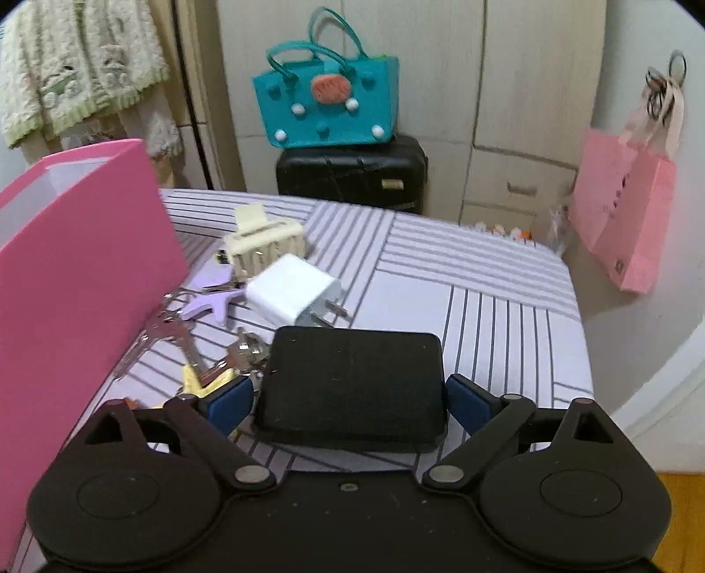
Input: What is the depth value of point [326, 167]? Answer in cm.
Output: 71.1 cm or so.
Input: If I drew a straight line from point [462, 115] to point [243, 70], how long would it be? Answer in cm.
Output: I'd say 63.8 cm.
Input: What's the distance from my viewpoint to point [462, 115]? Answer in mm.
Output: It's roughly 753 mm from the lens.
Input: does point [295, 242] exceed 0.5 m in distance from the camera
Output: no
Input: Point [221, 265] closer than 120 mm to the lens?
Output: no
